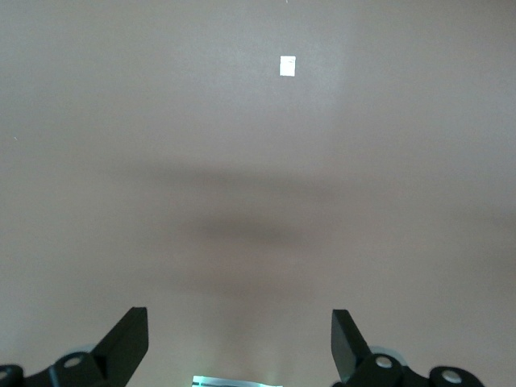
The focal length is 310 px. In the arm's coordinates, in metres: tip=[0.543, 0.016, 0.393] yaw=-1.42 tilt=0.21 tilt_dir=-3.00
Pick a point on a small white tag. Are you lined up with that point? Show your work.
Small white tag: pixel (287, 62)
Going straight down, the gripper lands at: (254, 166)
Error right in the image ~ 0.056 m
Error up in the image ~ 0.169 m
Image right, in the arm's axes = (cos(yaw), sin(yaw)) = (cos(-1.42), sin(-1.42)) = (0.150, -0.989)
Image up, in the arm's axes = (-sin(yaw), cos(yaw)) = (0.989, 0.150)
Move = error right * image right + error up * image up = 0.056 * (0.150, -0.989) + 0.169 * (0.989, 0.150) = (0.176, -0.030) m
New position = tip + move = (0.543, 0.016) + (0.176, -0.030) = (0.719, -0.014) m
Length of the move = sqrt(0.176**2 + (-0.030)**2) = 0.179 m
Lined up (within 0.02 m)? 0.179 >= 0.02, so no
